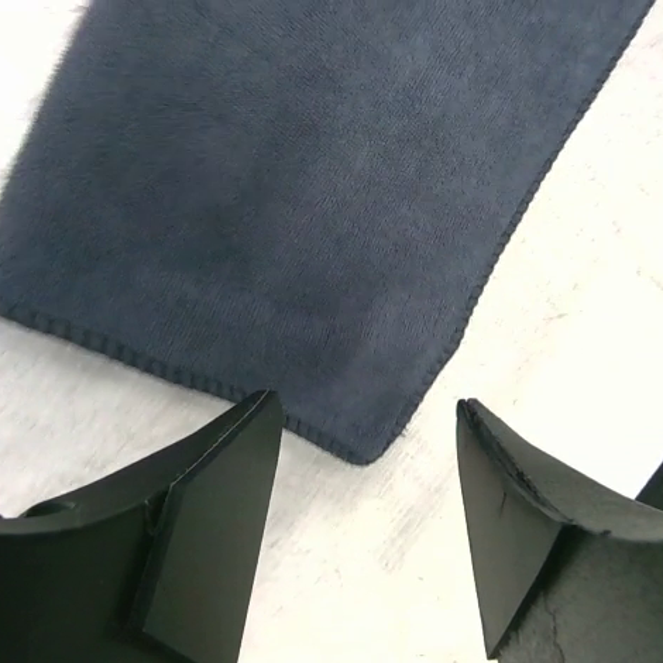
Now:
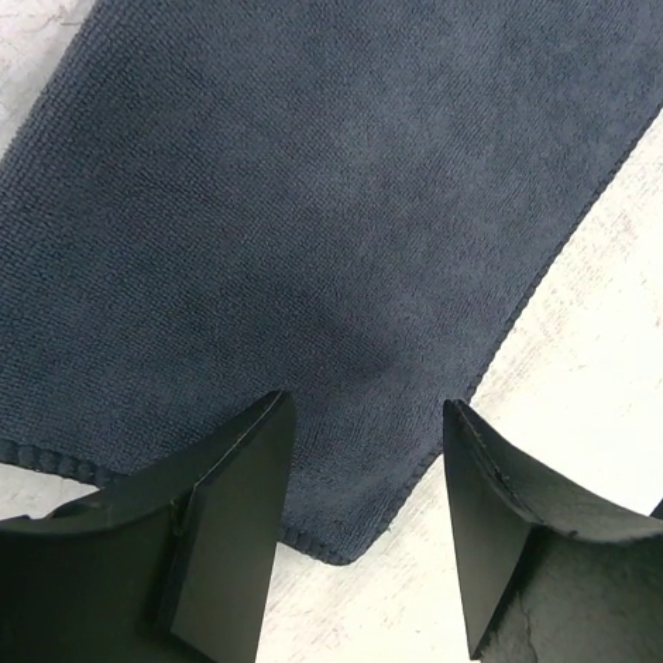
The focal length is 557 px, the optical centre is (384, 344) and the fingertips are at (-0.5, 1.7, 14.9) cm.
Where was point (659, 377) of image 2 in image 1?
[650, 325]
